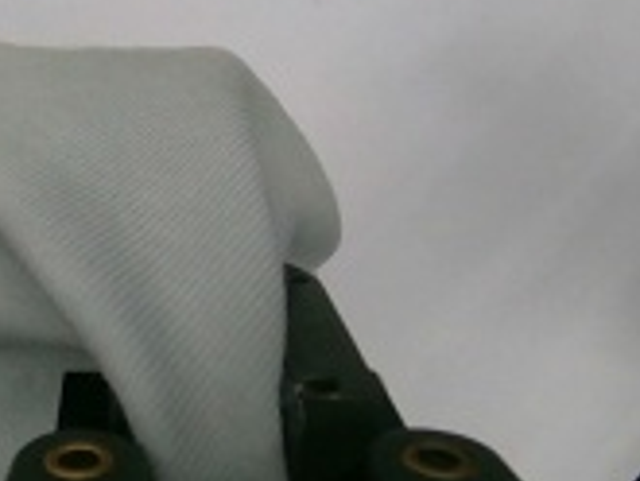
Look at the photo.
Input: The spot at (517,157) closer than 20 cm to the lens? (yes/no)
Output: No
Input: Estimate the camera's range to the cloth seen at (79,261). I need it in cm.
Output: Somewhere near 8.0 cm.
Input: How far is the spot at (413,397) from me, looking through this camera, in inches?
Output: The camera is 16.7 in from the spot at (413,397).
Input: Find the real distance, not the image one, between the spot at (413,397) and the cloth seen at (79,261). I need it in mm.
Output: Around 357 mm.
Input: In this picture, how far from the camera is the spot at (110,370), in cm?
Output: Around 8.0 cm.
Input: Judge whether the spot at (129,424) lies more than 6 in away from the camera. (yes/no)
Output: No
